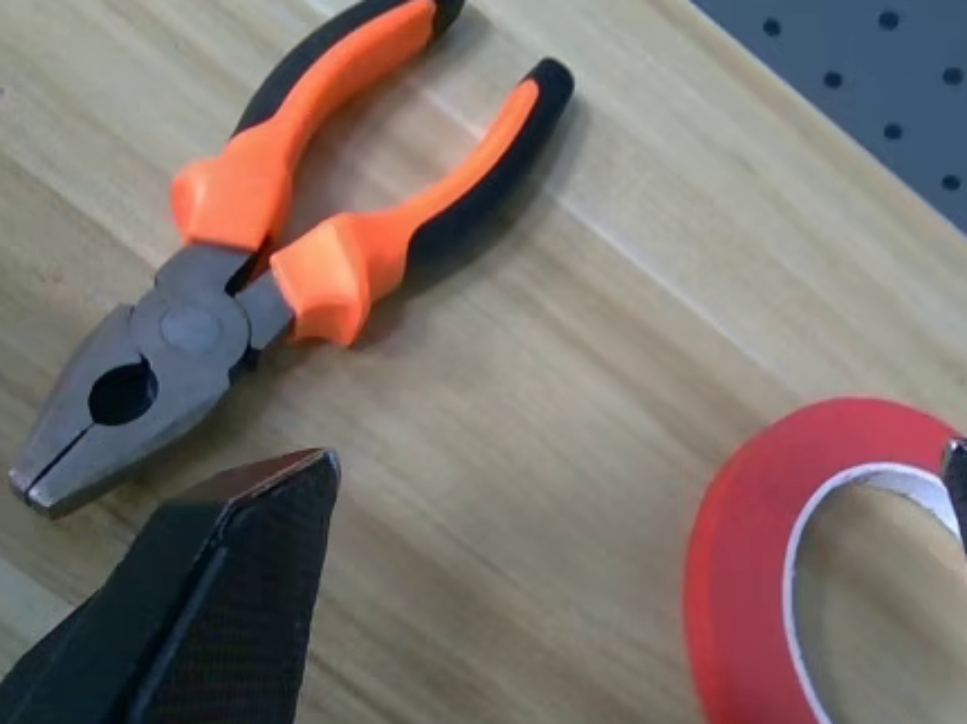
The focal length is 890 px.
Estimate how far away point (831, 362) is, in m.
0.243
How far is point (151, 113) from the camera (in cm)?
18.7
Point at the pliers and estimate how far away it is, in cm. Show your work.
Location: (158, 364)
Opposite edges: (183, 172), (351, 340)
Apparent span = √((351 − 183)² + (340 − 172)²) = 238 px
Physical span ≈ 4.3 cm
Distance = focal length × physical span / apparent span = 890 × 4.3 / 238 = 16.1 cm
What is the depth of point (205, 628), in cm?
6.7
